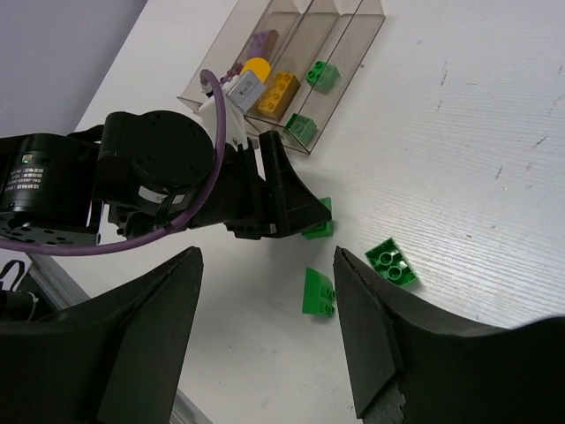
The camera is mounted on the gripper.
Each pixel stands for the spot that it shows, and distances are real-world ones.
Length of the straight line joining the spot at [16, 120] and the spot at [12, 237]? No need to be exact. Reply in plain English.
Between the spot at [16, 120] and the spot at [12, 237], the distance is 74 centimeters.

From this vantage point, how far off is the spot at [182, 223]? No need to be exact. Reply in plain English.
The distance from the camera to the spot at [182, 223] is 26 centimeters.

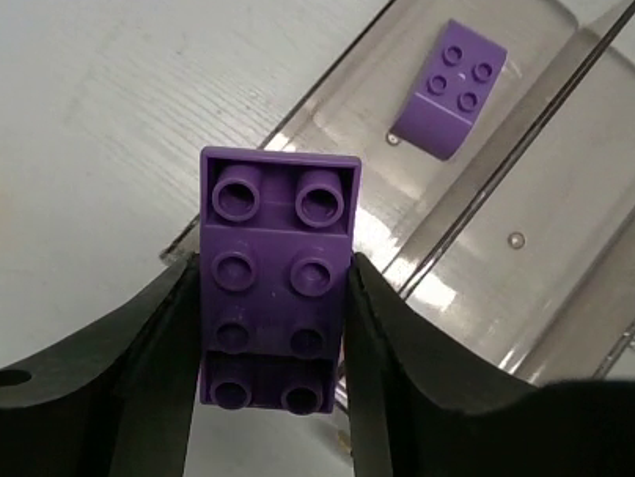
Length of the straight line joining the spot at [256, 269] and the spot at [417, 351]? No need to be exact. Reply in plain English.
Between the spot at [256, 269] and the spot at [417, 351], the distance is 5 centimeters.

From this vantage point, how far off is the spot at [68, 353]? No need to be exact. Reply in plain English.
The distance from the camera to the spot at [68, 353] is 9 centimeters.

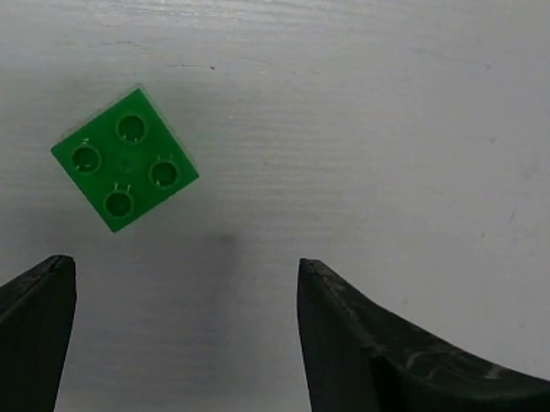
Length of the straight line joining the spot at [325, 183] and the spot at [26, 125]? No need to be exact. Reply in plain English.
Between the spot at [325, 183] and the spot at [26, 125], the distance is 10 centimeters.

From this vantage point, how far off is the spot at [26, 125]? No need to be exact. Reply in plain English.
The distance from the camera to the spot at [26, 125] is 17 centimeters.

